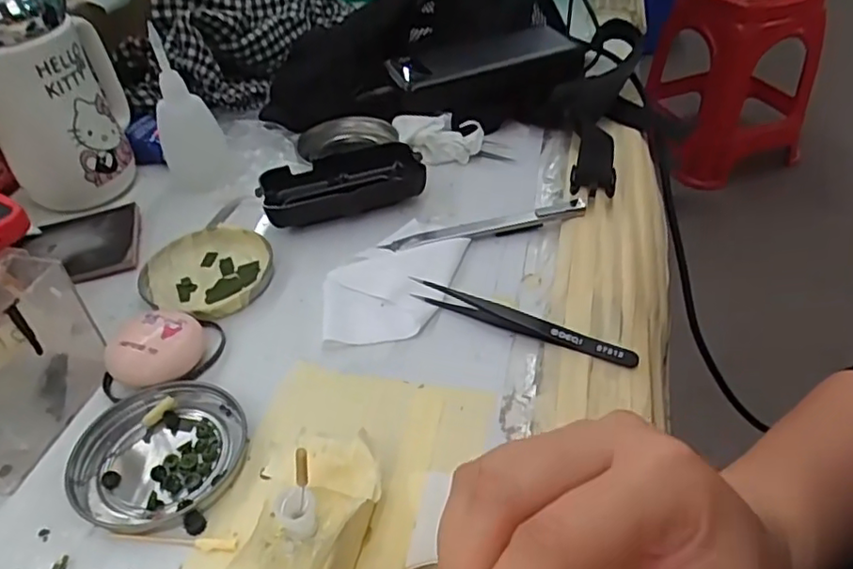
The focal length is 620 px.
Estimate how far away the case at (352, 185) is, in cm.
42.9
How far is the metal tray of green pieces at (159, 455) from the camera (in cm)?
29.5
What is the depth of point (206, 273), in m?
0.38
